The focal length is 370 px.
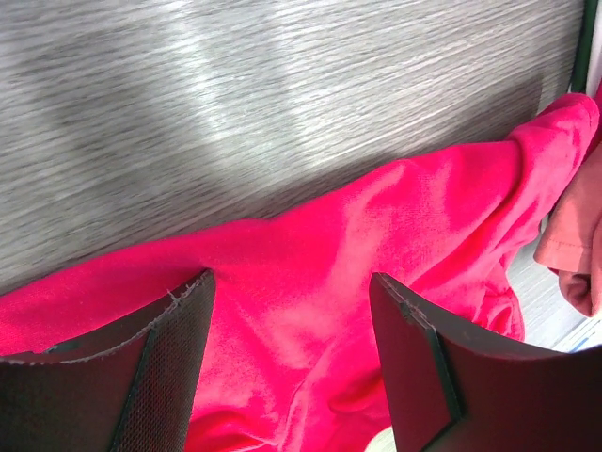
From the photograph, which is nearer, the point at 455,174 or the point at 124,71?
the point at 124,71

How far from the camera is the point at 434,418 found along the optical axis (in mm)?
79

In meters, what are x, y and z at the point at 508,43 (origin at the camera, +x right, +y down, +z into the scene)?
(0.103, -0.092, 0.183)

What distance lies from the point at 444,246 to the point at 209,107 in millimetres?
132

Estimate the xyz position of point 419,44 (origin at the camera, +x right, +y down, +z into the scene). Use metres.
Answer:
(0.050, -0.077, 0.154)

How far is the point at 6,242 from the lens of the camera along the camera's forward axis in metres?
0.108

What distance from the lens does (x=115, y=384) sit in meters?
0.065

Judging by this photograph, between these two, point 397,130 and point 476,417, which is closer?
point 476,417

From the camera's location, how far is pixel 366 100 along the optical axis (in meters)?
0.153

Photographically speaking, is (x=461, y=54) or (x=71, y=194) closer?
(x=71, y=194)

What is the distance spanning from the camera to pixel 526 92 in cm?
20.9

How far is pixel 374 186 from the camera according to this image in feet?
0.532

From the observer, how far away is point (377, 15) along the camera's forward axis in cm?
13.8

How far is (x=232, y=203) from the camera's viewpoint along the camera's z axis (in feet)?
0.467

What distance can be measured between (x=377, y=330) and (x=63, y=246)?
108 millimetres

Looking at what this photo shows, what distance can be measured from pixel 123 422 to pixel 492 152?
190 millimetres

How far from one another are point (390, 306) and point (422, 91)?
4.17 inches
